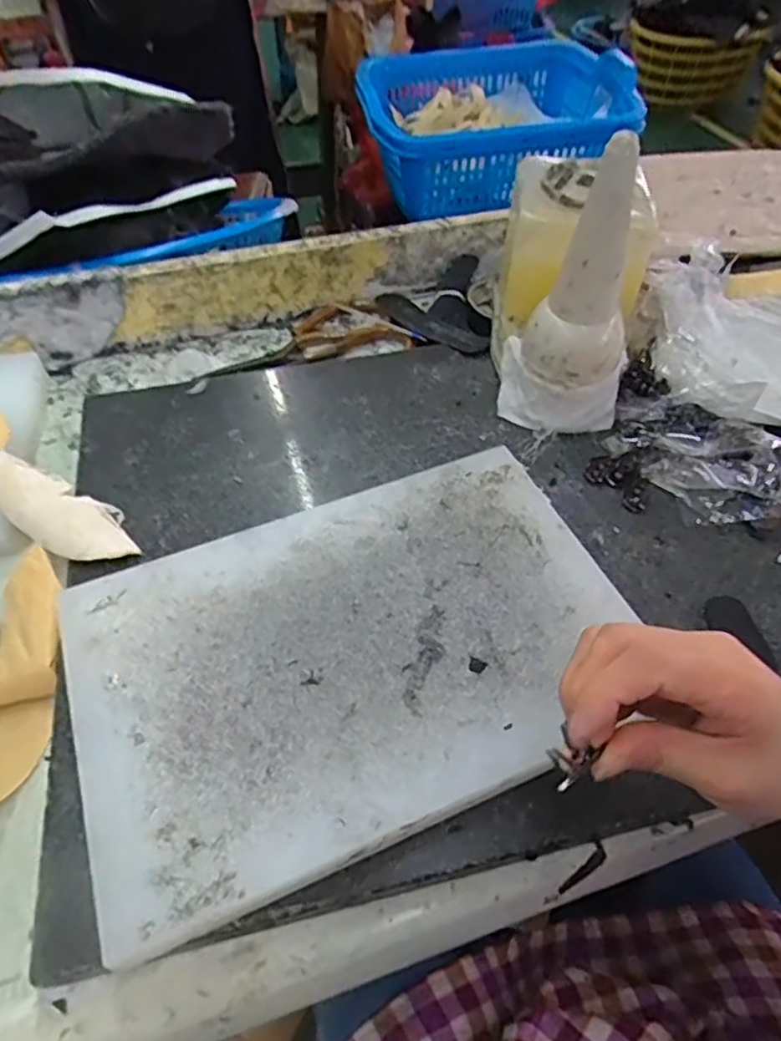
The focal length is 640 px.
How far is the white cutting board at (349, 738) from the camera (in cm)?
35.1
